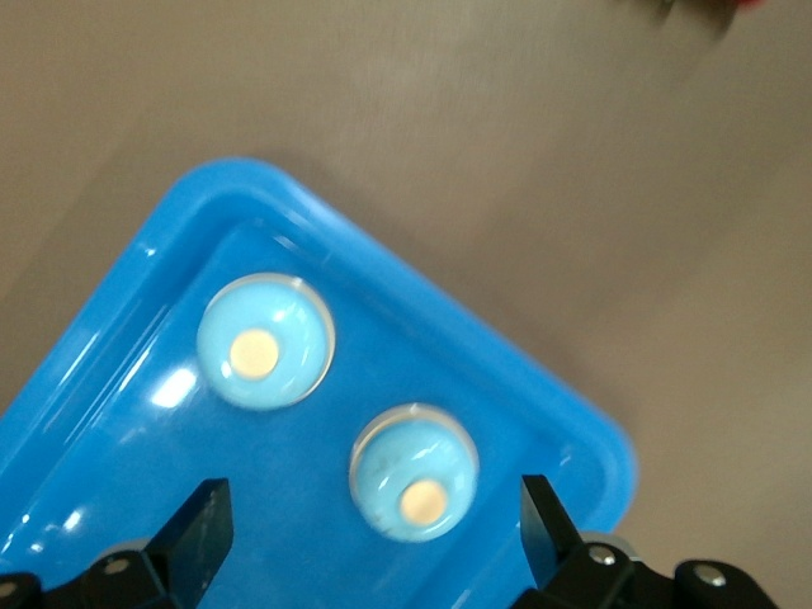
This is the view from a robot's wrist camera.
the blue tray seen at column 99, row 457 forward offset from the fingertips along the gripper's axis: 3.0 inches.
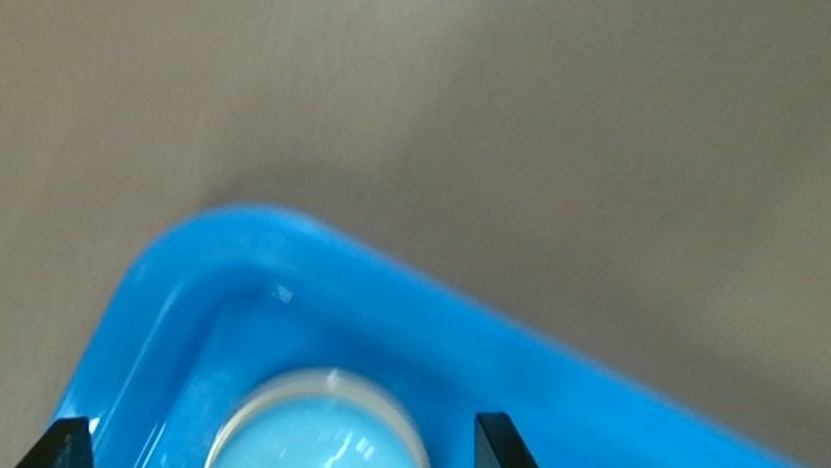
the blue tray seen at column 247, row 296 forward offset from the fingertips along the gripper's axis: 0.8 inches.
